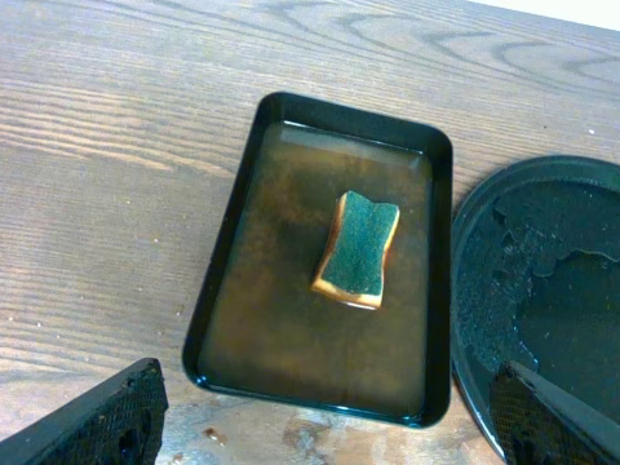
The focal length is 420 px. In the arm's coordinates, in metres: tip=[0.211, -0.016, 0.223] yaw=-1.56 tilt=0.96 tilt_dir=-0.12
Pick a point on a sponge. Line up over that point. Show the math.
Sponge: at (364, 225)
Where the gripper would land: (269, 432)
Offset right in the image ≈ 0.066 m
Offset up in the image ≈ 0.157 m
Image right, in the arm's axes = (cos(yaw), sin(yaw)) = (cos(-1.56), sin(-1.56)) = (0.011, -1.000)
Image up, in the arm's axes = (-sin(yaw), cos(yaw)) = (1.000, 0.011)
Move = offset right · image right + offset up · image up = 0.066 · (0.011, -1.000) + 0.157 · (1.000, 0.011) = (0.158, -0.064) m
Target = tip + move = (0.211, -0.016) + (0.158, -0.064) = (0.369, -0.080) m
Length of the move = √(0.158² + (-0.064)²) = 0.170 m
Lined up before moving (within 0.02 m)? 0.170 ≥ 0.02, so no
